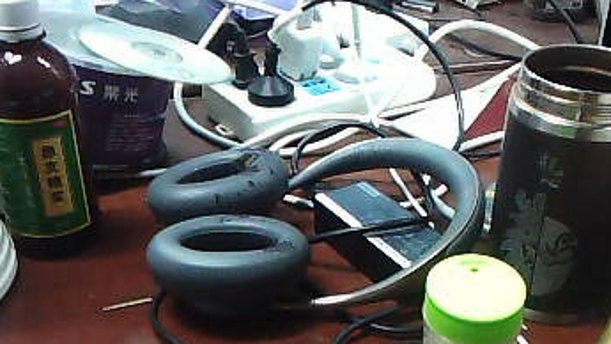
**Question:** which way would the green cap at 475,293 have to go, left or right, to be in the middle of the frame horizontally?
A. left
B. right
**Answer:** A

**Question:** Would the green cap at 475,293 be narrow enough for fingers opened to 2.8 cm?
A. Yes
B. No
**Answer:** B

